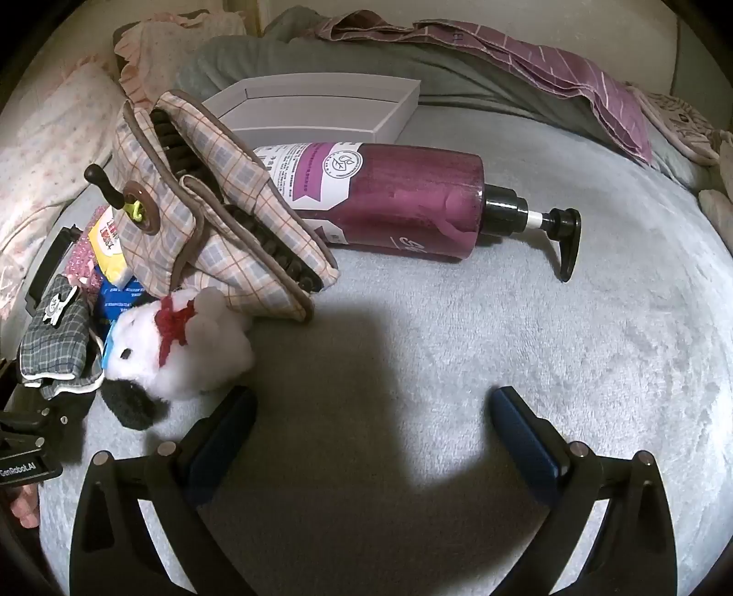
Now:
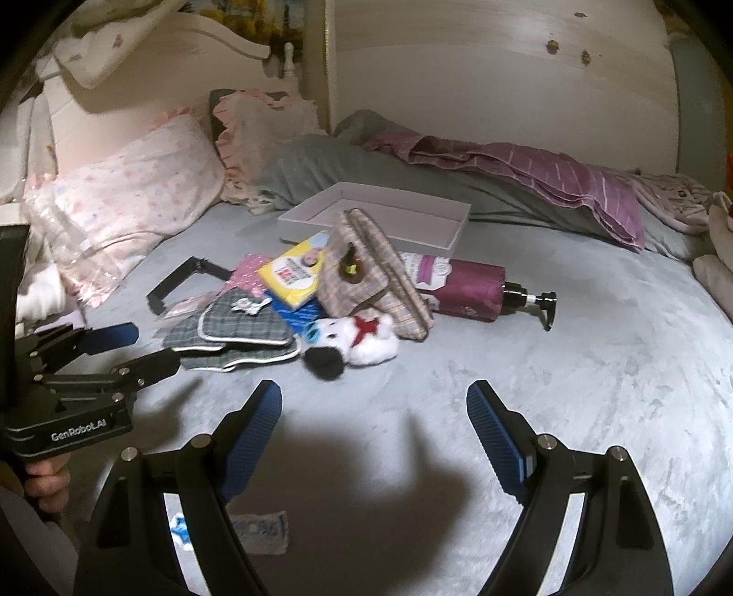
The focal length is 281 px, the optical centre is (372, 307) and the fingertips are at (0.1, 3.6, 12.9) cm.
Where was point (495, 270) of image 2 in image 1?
[461, 161]
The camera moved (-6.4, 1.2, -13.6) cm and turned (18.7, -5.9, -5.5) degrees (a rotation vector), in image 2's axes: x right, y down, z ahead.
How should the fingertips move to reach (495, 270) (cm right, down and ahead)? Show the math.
In image 1: (461, 161)
Lens distortion: too large to triangulate
Estimated depth ≈ 25.2 cm
Right of the camera ≈ 11.8 cm
Down from the camera ≈ -3.5 cm
From the fingertips = (right, down, depth) − fingertips = (11.8, -3.5, 25.2) − (0.1, 3.6, 12.9) = (11.7, -7.1, 12.3) cm
Is that point where the fingertips would close? no
